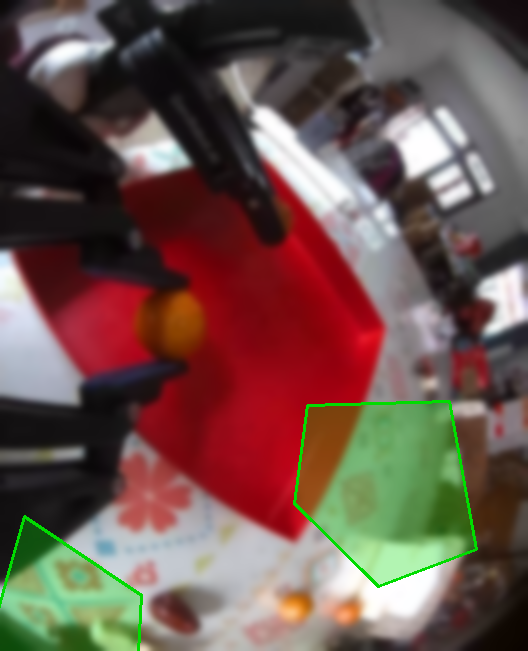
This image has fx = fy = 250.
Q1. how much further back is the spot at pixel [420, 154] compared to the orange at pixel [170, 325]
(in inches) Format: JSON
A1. {"result_in": 115.6}

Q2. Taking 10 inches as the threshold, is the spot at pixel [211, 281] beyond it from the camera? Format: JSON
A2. {"result": false}

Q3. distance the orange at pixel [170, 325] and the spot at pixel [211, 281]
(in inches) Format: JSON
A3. {"result_in": 3.0}

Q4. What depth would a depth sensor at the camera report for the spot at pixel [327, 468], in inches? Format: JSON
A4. {"result_in": 6.0}

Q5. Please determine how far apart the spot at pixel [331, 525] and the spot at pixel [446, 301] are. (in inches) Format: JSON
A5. {"result_in": 140.8}

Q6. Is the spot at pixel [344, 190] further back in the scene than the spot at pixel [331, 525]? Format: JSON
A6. {"result": true}

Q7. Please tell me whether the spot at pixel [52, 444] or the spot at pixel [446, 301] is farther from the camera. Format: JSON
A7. {"result": "spot at pixel [446, 301]"}

